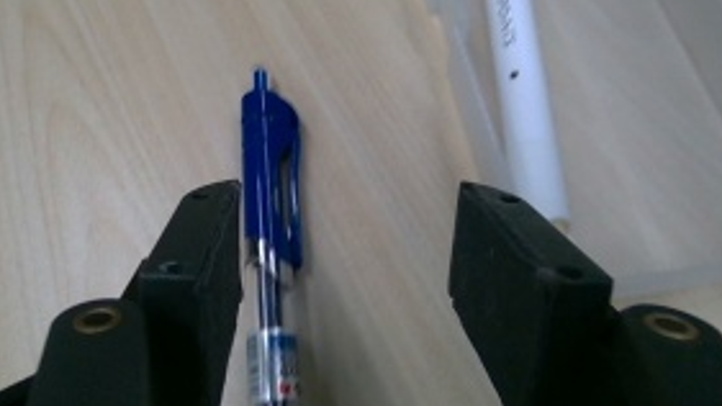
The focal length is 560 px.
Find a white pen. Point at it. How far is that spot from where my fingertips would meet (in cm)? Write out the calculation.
Where the fingertips would meet: pixel (336, 214), depth ≈ 11.2 cm
White pen: pixel (517, 39), depth ≈ 14.9 cm
Forward = object depth - fingertip depth = 14.9 - 11.2 = 3.7 cm
Right of the fingertips ≈ 5.2 cm
Down from the fingertips ≈ -4.5 cm
Distance = √(forward² + right² + down²) = √(3.7² + 5.2² + (-4.5)²) = 7.8 cm
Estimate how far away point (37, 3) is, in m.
0.190
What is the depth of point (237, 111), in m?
0.164
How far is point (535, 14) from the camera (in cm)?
17.0
